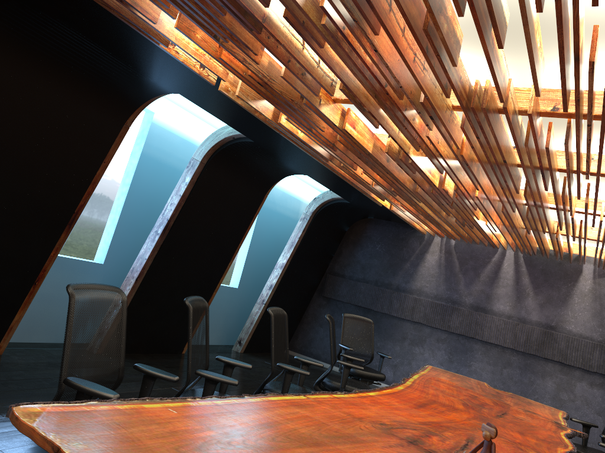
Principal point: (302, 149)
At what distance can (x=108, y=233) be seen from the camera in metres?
7.19

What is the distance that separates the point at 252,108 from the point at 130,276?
126 inches

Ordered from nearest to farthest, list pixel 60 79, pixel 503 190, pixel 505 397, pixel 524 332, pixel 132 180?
1. pixel 60 79
2. pixel 503 190
3. pixel 505 397
4. pixel 132 180
5. pixel 524 332

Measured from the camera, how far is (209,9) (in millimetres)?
3054

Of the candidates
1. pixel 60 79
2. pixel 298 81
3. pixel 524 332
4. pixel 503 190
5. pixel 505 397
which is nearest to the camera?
pixel 298 81

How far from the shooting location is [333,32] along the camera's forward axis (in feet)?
9.70

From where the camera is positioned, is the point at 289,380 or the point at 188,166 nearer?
the point at 289,380

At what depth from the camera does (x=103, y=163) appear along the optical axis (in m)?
5.60

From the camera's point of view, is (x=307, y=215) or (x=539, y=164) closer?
(x=539, y=164)

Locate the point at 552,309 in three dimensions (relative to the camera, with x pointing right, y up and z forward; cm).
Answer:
(421, -271, 874)

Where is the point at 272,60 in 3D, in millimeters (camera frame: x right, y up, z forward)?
(-237, 690, 4033)

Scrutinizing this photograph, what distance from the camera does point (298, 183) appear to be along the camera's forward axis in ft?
37.3

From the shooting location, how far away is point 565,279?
28.9 ft

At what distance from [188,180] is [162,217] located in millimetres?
595

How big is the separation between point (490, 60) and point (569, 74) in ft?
1.74

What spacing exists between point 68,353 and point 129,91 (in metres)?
3.20

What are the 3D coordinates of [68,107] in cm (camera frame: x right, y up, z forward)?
(-227, 40, 504)

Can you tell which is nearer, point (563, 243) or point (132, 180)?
point (132, 180)

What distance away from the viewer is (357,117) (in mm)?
4859

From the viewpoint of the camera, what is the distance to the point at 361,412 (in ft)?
11.3

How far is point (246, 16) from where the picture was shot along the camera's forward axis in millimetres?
3027

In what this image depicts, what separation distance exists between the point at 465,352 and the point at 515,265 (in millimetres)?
1773

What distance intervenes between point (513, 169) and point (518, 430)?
7.18 ft
